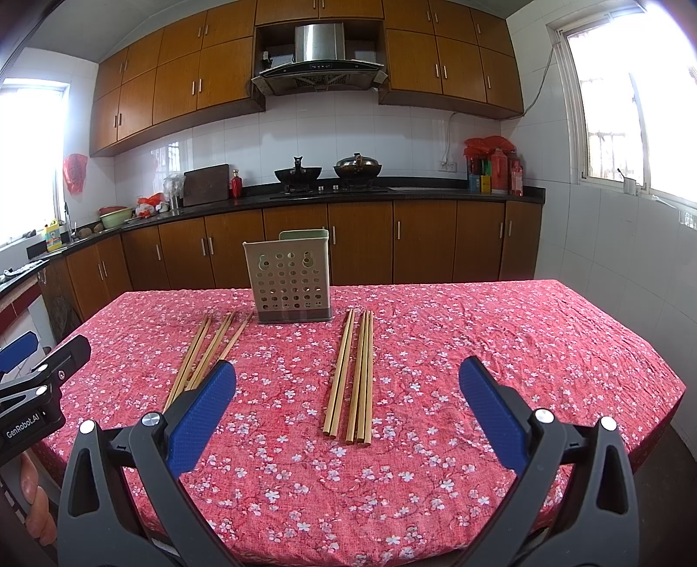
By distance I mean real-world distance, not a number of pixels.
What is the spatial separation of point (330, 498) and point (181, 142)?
254.7 cm

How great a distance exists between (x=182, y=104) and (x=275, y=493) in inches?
85.69

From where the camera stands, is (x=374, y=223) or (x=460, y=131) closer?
(x=374, y=223)

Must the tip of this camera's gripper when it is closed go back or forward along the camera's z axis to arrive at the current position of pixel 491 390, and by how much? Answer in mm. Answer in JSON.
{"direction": "back", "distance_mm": 49}

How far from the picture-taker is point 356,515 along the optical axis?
157 mm

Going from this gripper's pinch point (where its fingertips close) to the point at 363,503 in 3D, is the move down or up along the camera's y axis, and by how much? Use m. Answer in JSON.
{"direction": "down", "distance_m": 0.146}

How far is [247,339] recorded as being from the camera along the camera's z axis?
0.405 m

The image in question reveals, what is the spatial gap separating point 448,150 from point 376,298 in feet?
6.493

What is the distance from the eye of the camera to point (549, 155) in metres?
1.384

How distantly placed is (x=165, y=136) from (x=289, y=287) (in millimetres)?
2377

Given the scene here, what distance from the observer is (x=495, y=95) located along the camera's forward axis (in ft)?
4.747

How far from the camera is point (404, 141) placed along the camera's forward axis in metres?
1.918

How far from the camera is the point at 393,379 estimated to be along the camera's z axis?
318mm

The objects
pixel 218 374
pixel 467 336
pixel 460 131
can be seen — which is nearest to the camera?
pixel 218 374

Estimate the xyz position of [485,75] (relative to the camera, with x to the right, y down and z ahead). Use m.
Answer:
(1.051, -1.585, 1.382)

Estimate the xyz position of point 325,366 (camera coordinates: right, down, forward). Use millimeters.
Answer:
(-30, 110, 346)

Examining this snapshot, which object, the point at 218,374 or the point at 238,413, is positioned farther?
the point at 238,413

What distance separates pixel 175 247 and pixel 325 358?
5.369 ft

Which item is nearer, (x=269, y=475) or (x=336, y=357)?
(x=269, y=475)

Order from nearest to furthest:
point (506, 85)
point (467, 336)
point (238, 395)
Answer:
point (238, 395), point (467, 336), point (506, 85)

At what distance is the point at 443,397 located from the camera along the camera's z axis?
0.278 m

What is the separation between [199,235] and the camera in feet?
4.928

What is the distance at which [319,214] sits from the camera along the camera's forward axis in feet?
5.012

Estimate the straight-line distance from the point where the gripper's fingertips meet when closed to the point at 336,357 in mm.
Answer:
243

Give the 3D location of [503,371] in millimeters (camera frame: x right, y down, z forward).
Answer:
(207, 117, 302)

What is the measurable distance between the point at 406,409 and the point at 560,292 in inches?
21.65

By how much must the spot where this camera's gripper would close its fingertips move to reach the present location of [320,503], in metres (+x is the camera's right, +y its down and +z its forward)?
(-0.024, 0.146, 0.039)
